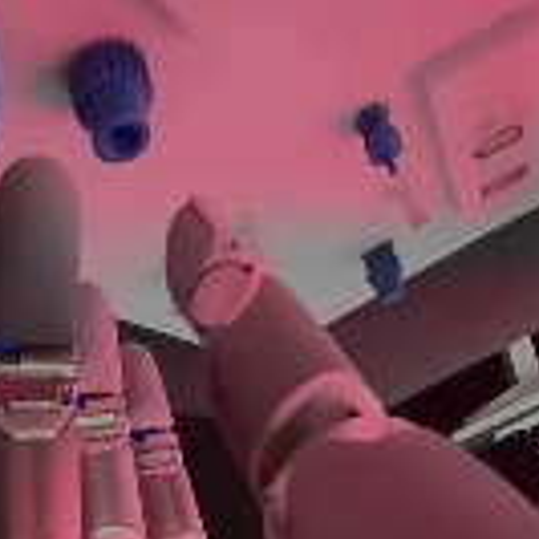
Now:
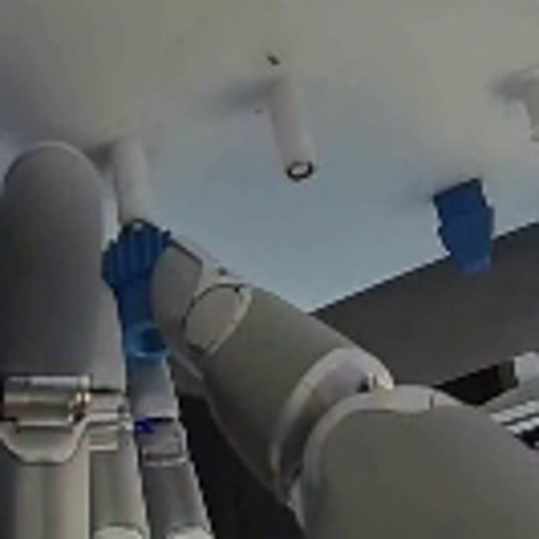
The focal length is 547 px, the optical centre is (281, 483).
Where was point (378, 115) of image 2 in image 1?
[308, 226]
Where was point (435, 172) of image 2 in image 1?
[355, 245]
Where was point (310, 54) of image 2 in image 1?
[260, 210]
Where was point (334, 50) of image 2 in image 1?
[273, 205]
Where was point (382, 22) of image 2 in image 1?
[296, 186]
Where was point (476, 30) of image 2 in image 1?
[352, 174]
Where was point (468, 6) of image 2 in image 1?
[343, 166]
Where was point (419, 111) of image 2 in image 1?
[332, 218]
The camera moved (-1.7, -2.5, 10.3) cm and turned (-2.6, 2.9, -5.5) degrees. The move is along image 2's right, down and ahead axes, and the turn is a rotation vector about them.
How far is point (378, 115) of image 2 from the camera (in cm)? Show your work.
Match in image 1: (308, 226)
Lens distortion: too large to triangulate
Estimated depth ~ 13.5 cm
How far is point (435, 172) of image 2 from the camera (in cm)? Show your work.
Match in image 1: (355, 245)
Lens distortion: too large to triangulate
Estimated depth ~ 16.9 cm
